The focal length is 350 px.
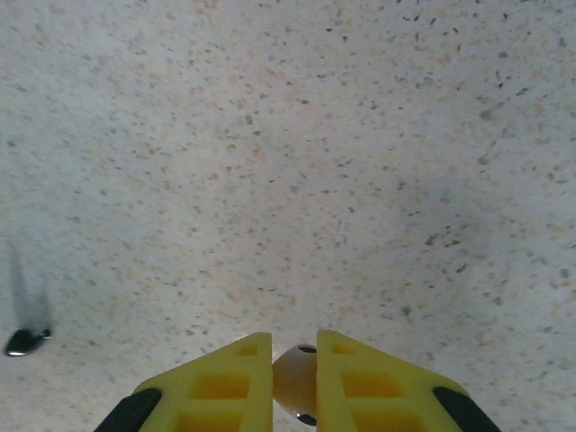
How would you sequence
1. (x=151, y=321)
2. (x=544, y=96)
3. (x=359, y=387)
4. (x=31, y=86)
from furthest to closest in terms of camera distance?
(x=31, y=86), (x=151, y=321), (x=544, y=96), (x=359, y=387)

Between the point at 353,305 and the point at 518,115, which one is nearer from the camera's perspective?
the point at 518,115

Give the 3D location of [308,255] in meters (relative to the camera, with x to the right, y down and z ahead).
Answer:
(0.009, 0.016, 0.162)

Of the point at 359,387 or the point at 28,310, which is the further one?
the point at 28,310

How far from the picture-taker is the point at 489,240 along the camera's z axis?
13.7cm

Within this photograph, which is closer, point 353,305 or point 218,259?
point 353,305

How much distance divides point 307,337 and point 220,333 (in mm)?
46

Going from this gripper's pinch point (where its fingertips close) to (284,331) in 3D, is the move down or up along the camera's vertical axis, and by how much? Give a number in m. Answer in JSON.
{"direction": "down", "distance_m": 0.019}

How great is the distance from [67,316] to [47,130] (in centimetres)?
11.5

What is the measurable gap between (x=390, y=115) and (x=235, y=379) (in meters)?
0.120

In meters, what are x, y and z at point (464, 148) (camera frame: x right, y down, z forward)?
(0.069, -0.028, 0.138)

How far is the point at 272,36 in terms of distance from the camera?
162 millimetres

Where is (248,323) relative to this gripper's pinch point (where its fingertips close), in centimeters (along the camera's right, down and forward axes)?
(-2.1, 1.7, 8.1)

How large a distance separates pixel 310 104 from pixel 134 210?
0.111m

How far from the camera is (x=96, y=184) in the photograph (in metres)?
0.201

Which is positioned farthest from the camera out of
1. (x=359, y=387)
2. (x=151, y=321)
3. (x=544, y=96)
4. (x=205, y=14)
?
(x=151, y=321)

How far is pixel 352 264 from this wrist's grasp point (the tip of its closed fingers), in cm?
6.9

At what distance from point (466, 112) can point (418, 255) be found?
0.060 meters

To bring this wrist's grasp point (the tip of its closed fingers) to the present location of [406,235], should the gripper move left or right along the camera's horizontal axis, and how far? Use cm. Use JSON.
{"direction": "right", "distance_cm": 4.8}

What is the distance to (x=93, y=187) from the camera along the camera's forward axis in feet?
0.665

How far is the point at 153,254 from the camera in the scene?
19.1cm

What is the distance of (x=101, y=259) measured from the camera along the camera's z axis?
0.203 metres

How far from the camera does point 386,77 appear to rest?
5.77 inches

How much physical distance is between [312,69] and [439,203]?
0.263 feet

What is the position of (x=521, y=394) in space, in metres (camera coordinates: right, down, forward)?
(0.091, 0.068, 0.136)

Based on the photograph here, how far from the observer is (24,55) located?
215mm

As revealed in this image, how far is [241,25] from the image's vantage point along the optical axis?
16.7cm
